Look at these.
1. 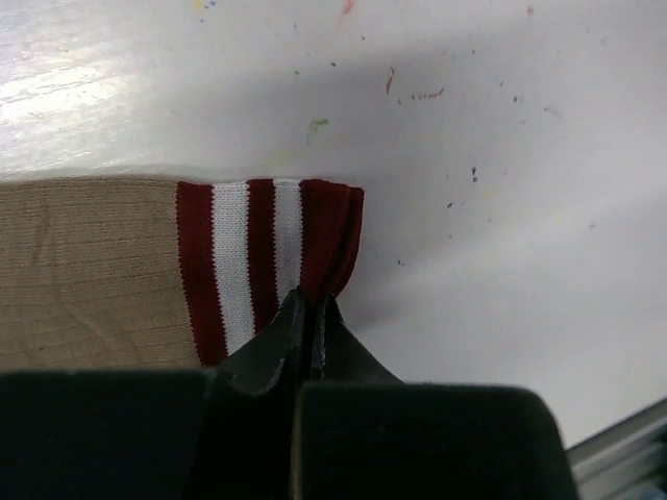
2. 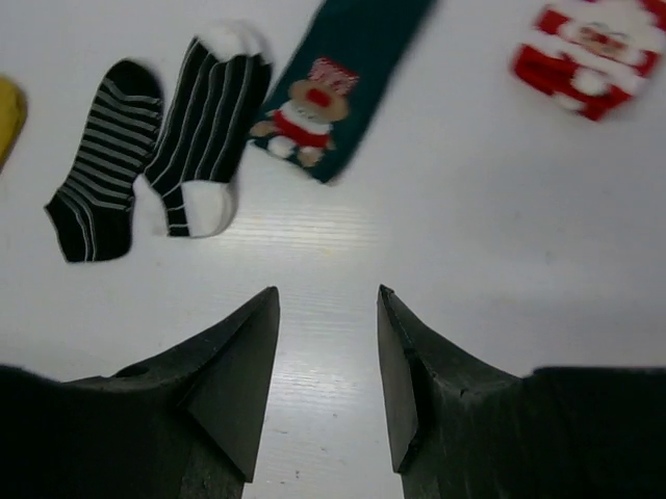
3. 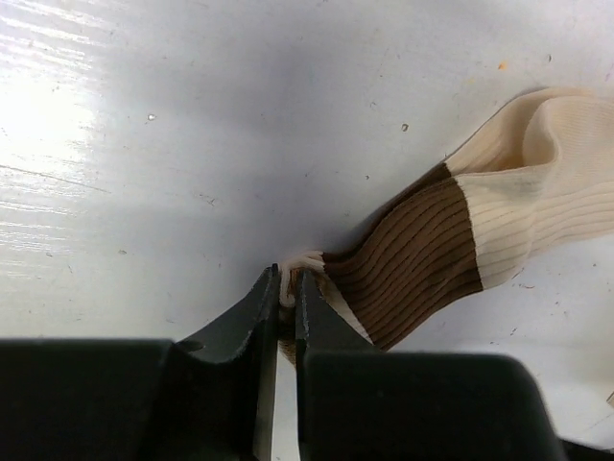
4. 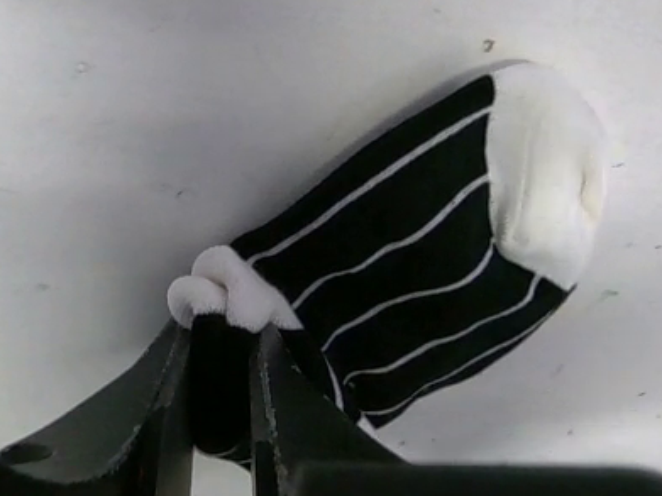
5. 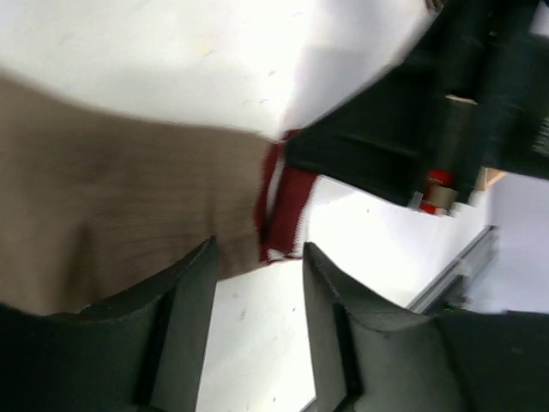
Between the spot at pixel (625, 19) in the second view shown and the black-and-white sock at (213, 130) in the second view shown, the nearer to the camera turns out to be the spot at pixel (625, 19) in the second view shown.
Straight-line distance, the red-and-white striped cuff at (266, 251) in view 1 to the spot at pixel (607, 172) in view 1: 16 centimeters.
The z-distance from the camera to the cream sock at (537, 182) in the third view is 16 centimeters.
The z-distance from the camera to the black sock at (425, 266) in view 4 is 17 centimeters.
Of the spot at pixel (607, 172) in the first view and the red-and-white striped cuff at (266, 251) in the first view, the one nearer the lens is the red-and-white striped cuff at (266, 251) in the first view.
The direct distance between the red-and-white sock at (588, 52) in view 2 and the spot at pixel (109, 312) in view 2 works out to 47 centimeters.
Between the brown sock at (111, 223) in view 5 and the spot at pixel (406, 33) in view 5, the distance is 29 centimeters.
